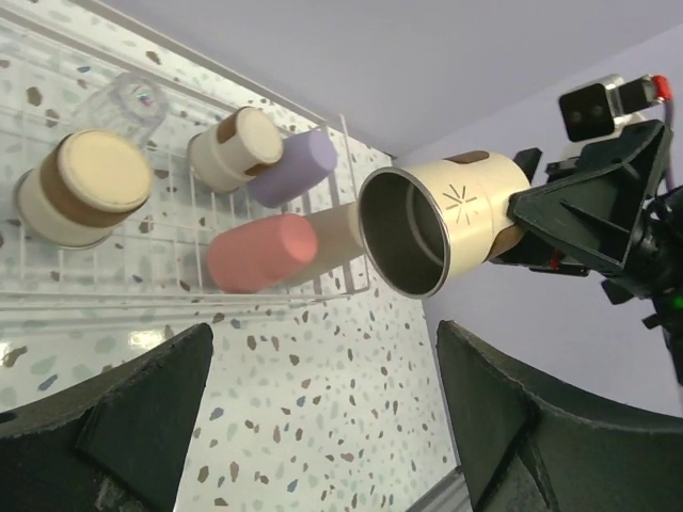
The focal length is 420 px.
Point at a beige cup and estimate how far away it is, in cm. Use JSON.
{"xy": [240, 146], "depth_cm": 43.2}
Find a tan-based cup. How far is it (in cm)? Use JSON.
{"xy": [72, 200], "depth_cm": 29.2}
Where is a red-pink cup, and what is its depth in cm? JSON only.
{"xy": [264, 251], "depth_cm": 41.6}
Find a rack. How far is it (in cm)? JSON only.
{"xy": [147, 266], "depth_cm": 44.7}
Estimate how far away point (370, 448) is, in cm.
65.8
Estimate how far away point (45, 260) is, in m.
0.371
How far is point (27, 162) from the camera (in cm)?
38.0
